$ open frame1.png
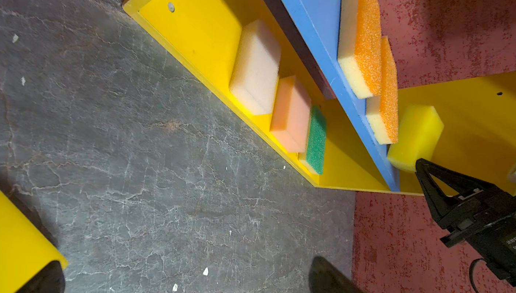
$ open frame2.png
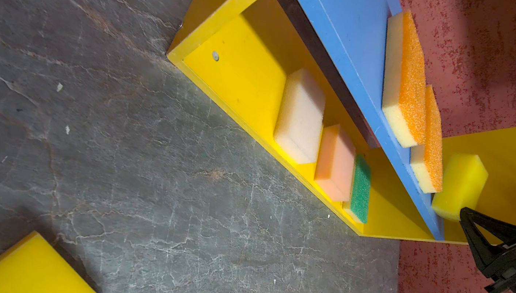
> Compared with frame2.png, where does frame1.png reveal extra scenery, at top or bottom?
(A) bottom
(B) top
A
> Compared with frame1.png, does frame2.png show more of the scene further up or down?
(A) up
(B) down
A
